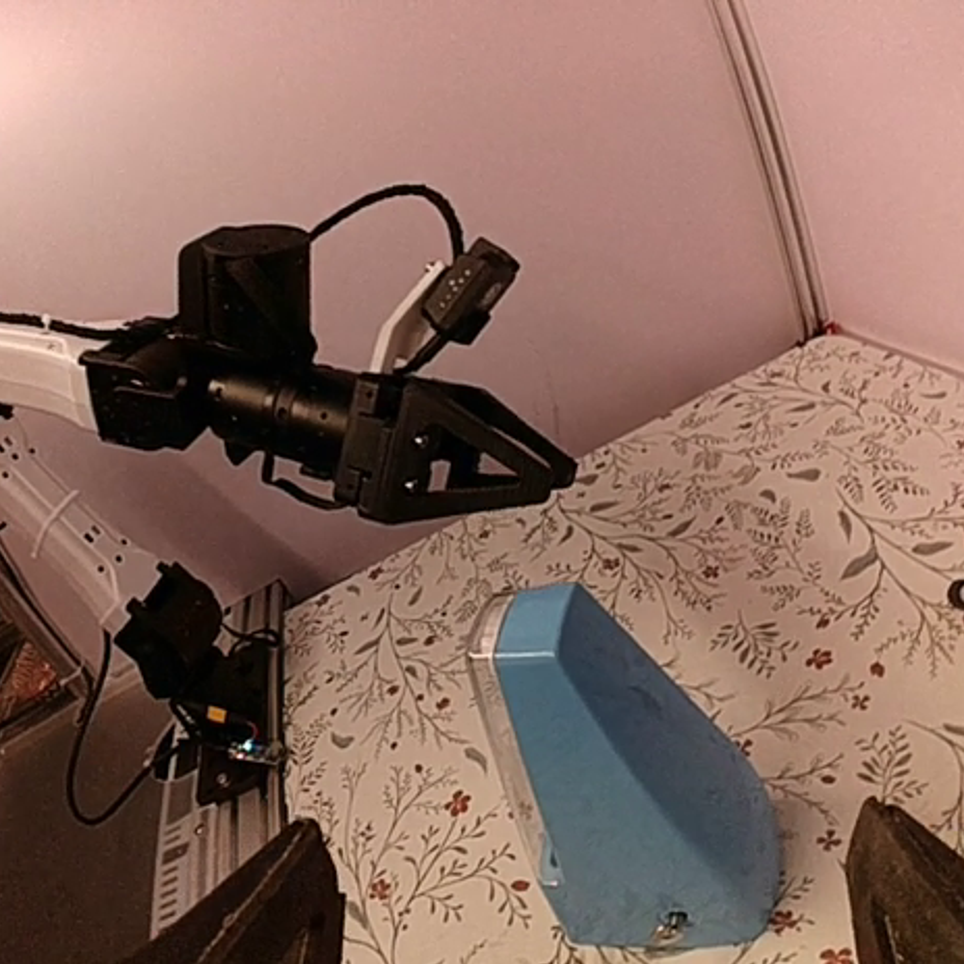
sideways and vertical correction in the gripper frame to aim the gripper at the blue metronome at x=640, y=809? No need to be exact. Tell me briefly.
Move 2 cm right and 13 cm down.
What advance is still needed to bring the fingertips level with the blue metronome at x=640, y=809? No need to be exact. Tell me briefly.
Around 11 cm to go.
